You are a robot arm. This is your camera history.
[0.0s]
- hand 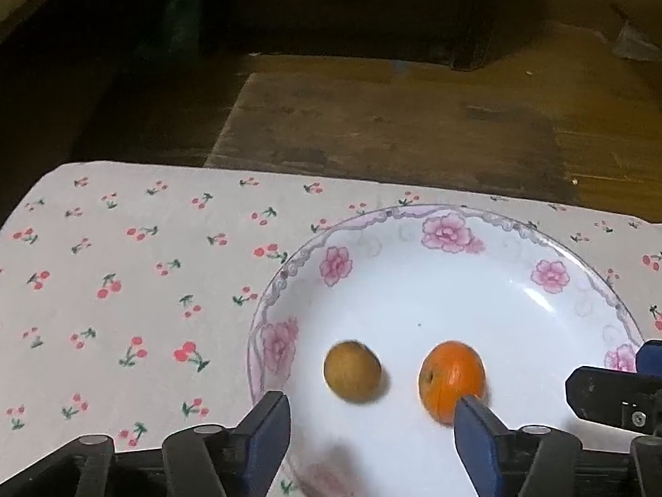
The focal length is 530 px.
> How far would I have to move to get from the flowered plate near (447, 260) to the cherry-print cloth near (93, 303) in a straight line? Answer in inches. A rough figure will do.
8
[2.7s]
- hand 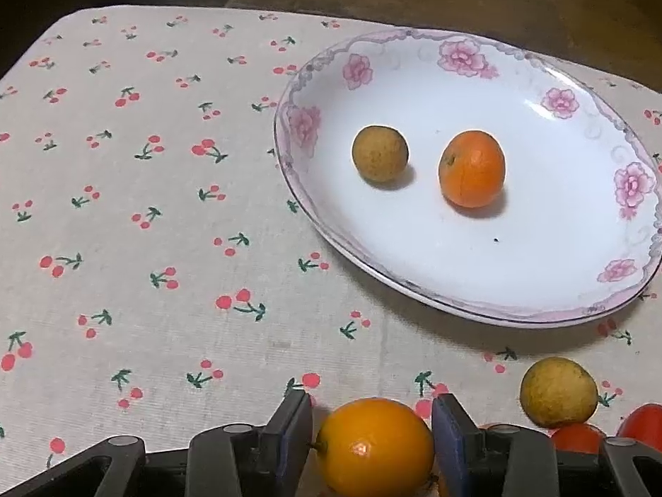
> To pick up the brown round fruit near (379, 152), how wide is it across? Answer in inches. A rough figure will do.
1
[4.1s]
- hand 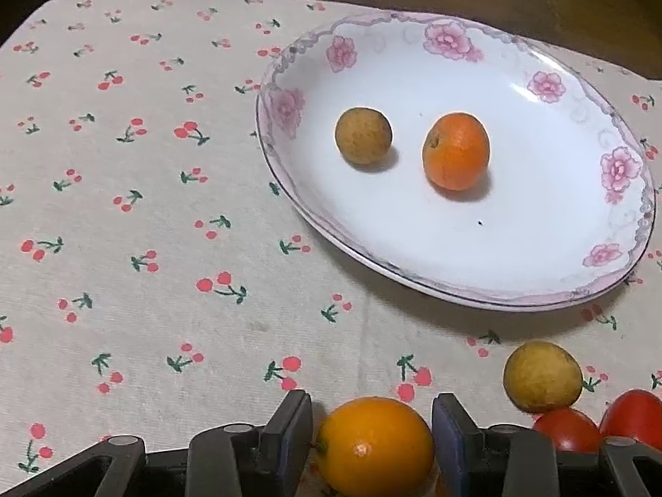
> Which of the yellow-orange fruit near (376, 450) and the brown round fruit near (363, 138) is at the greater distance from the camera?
brown round fruit
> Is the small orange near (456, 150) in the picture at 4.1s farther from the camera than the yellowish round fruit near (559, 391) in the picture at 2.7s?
yes
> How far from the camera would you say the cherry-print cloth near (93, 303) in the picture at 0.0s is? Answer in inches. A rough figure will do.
10
